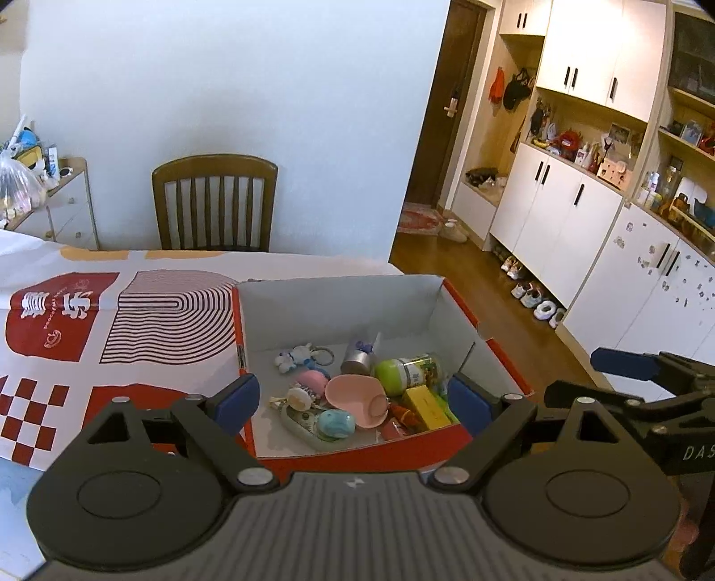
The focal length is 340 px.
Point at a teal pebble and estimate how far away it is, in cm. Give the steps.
Position in the image: (335, 423)
Edges: (316, 424), (355, 424)
Size in pixels = 355 - 316 = 39 px
True size ~ 4.0 cm
Distance from the camera = focal length * true size / size in pixels = 340 * 4.0 / 39 = 34.9 cm
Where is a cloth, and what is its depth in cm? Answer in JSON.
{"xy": [90, 322], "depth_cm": 39.3}
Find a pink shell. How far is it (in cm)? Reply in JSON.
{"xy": [355, 400], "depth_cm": 37.9}
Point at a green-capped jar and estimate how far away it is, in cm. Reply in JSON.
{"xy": [409, 369], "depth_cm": 39.2}
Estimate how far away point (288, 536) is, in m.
0.043
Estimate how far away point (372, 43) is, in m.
0.923
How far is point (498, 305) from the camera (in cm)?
207.2
